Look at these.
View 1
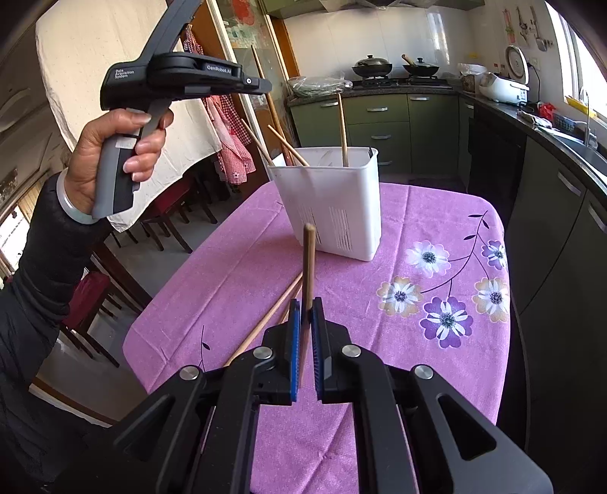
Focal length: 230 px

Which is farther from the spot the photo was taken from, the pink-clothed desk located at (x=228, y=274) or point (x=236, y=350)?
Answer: pink-clothed desk located at (x=228, y=274)
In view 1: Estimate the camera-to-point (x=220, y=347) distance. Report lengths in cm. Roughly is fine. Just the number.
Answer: 30
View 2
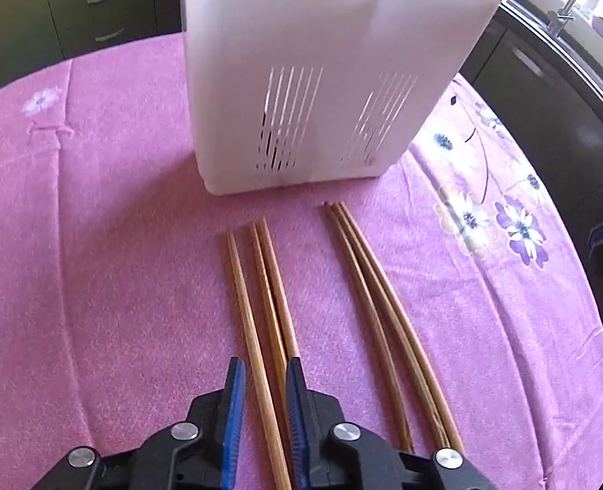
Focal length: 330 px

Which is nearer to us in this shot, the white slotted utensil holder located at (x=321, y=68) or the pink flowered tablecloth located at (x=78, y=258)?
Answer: white slotted utensil holder
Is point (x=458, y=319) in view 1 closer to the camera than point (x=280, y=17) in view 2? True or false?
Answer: false
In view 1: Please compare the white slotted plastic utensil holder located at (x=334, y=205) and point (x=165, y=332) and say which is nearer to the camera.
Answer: white slotted plastic utensil holder located at (x=334, y=205)
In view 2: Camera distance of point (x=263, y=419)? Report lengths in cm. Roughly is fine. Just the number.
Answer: 15
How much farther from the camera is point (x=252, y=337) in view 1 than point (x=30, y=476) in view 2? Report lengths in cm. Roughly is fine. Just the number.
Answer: 20
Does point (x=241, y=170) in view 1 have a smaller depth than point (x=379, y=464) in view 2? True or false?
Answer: false
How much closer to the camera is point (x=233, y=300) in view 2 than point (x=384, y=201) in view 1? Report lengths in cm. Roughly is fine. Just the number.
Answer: 27
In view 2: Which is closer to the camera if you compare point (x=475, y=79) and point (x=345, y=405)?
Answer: point (x=345, y=405)
